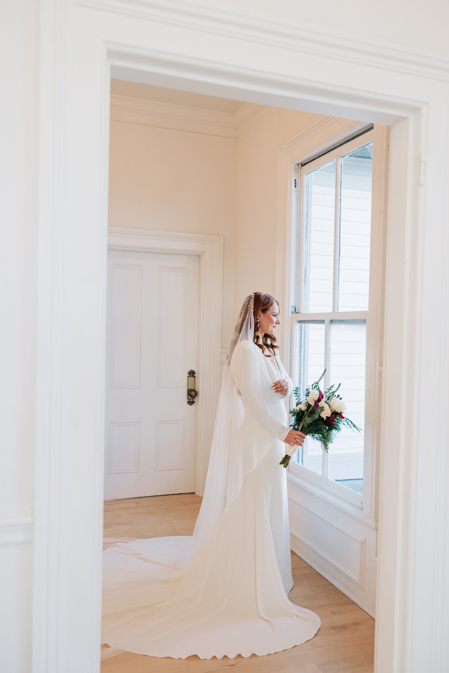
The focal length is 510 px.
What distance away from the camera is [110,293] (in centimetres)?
431

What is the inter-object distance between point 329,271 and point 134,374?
6.66ft

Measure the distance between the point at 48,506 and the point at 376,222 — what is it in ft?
6.87

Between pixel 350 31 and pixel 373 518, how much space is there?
212 centimetres

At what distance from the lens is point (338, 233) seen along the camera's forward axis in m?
3.01

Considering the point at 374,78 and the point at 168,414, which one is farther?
the point at 168,414

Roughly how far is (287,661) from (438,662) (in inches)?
31.8

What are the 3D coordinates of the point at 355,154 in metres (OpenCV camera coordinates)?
(0.74, -1.03, 2.89)

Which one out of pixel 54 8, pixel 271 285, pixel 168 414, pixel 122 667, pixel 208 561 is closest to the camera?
pixel 54 8

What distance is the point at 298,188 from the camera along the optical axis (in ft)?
11.3

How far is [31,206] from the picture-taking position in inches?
45.6

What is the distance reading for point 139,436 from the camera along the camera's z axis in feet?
14.4

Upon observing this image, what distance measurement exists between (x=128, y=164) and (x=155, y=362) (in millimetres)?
1675

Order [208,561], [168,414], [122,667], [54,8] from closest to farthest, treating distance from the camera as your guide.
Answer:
[54,8] < [122,667] < [208,561] < [168,414]

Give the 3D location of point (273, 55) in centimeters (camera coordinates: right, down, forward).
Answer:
(13, -74, 134)

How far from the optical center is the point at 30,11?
1149mm

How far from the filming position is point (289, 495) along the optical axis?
3408 millimetres

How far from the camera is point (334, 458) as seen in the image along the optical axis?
298 cm

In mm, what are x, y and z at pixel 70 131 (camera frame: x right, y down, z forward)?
(-350, -467, 1164)

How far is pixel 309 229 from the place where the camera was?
335 centimetres

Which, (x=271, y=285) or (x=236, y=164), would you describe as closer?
(x=271, y=285)

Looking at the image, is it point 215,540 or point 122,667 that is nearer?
point 122,667

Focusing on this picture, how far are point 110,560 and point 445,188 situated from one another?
2687 mm
